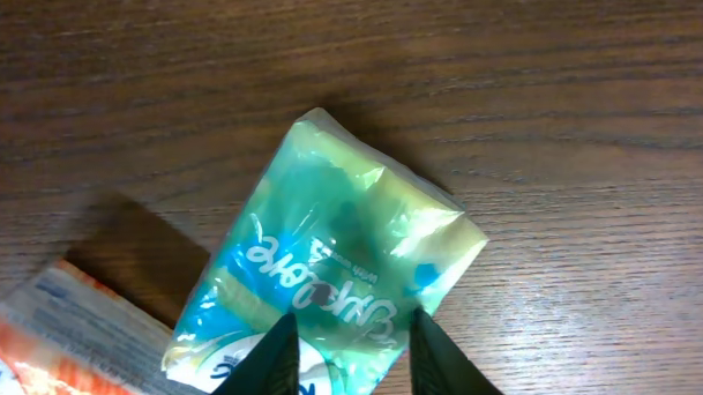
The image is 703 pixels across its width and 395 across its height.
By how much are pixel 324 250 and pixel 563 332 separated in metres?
0.094

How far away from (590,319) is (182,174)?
0.137 m

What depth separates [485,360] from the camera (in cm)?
12.6

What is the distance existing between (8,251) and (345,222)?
0.102m

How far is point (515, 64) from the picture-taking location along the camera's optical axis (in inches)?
3.96

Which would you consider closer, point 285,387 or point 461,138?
point 285,387

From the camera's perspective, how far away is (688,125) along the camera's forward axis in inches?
4.21

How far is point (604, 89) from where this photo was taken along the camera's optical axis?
0.338ft

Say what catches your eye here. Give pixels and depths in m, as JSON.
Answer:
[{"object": "orange packet", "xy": [75, 336], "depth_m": 0.092}, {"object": "green packet", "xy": [333, 245], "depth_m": 0.082}]

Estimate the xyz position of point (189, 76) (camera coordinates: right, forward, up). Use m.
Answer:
(-0.042, 0.098, 0.031)

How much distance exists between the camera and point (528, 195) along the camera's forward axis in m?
0.111

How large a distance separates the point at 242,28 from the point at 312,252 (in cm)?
6.0

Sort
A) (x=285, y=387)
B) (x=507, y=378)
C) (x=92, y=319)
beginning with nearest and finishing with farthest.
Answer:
(x=285, y=387)
(x=92, y=319)
(x=507, y=378)

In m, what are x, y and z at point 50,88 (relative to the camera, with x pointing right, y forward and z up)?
(-0.078, 0.097, 0.028)

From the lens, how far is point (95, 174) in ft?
0.340

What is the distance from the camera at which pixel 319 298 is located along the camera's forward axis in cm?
8.6

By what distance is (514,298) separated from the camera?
0.393ft

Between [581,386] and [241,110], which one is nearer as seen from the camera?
[241,110]
